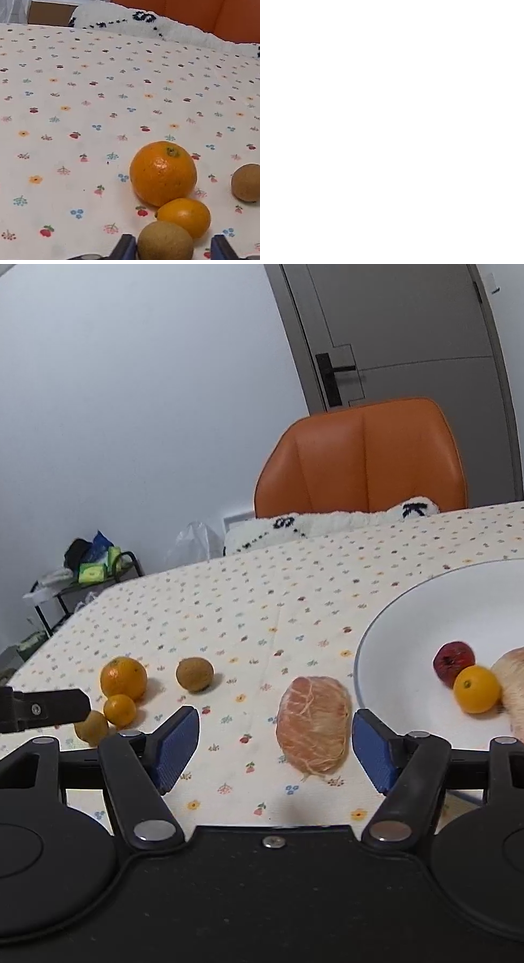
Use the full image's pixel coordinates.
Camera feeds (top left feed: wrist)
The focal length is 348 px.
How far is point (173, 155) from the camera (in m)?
0.194
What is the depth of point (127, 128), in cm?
26.3
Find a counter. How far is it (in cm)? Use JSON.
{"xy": [2, 110], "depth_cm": 24.2}
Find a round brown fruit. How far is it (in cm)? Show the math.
Location: (251, 182)
Opposite edges: (251, 163), (251, 203)
Size in pixels = 203 − 163 = 40 px
Physical size ≈ 2.6 cm
Depth = focal length × physical size / size in pixels = 348 × 2.6 / 40 = 22.6 cm
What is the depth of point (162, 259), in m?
0.156
